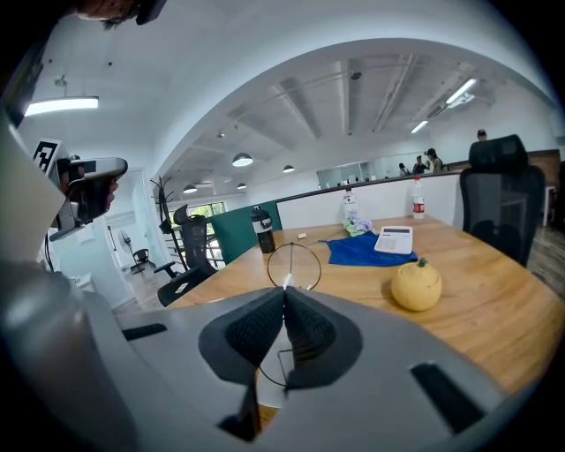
Given 320 millimeters, is the bottle located at (262, 232) nearer the camera than that? Answer: No
From the camera's point of view, is the surface at (202, 241) more than 2000 millimeters away? Answer: No
How much distance lies between the bottle located at (262, 232) and the surface at (202, 241), point to point? Answer in a sentence. Answer: It's about 829 millimeters.
The surface at (390, 307) and the surface at (177, 135): how much farther off is the second one? Tell me briefly. Answer: Around 1194 millimeters, I think.
Depth to the surface at (283, 209), please. Tell me briefly. Answer: Somewhere near 948 millimeters.
